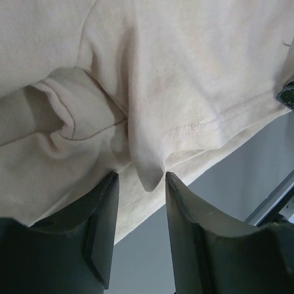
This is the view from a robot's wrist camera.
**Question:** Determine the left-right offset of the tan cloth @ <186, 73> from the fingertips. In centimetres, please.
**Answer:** right 2.7 cm

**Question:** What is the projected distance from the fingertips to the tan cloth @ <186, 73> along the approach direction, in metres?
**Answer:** 0.044 m

